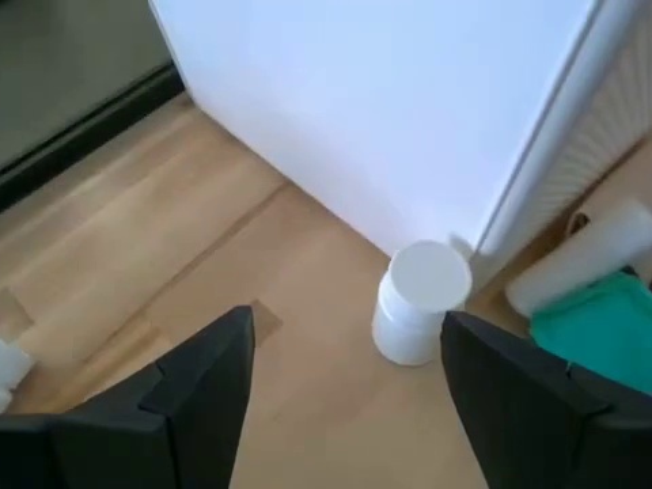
Q1. In a mirrored, selfie-style preview of this shot, which way from the small white bottle @ (427, 283) is the white tube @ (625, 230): left or right?
A1. left

Q2. Is the horizontal gap from the small white bottle @ (427, 283) to the right edge bigger than half the image width?
A2. no

Q3. On which side should I place a label so it sits over the white tube, left or right?
A3. right

